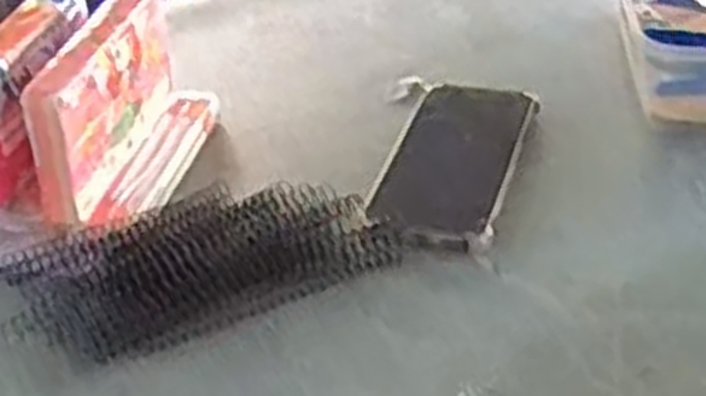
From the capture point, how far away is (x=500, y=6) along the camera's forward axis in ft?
3.130

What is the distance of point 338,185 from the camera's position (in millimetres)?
728

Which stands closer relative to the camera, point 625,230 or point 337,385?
point 337,385

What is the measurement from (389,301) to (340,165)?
0.142 meters

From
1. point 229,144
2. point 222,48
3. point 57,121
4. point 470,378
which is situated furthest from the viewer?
point 222,48

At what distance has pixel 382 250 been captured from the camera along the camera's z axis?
654 millimetres

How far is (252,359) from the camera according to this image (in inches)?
23.57

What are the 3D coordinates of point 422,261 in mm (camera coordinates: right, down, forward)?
(41, 38, 651)

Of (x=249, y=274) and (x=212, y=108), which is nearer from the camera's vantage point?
(x=249, y=274)

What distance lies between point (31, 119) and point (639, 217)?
0.371 metres

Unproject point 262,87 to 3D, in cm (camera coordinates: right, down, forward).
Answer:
(-7.0, -8.6, 84.3)

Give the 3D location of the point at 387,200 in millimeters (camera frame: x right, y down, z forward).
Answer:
(21, 2, 676)

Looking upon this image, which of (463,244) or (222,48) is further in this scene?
(222,48)

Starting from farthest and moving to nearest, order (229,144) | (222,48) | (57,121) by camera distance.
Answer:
(222,48) > (229,144) > (57,121)

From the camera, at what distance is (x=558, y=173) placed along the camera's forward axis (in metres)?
0.725

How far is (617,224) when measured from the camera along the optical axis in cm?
67.6

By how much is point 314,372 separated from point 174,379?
7.5 centimetres

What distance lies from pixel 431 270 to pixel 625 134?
20.6cm

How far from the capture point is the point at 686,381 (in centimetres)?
56.5

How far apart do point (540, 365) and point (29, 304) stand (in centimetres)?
28.2

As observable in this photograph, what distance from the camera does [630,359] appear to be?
1.905 ft

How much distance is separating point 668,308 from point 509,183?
0.140m

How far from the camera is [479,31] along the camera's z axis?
3.037 feet
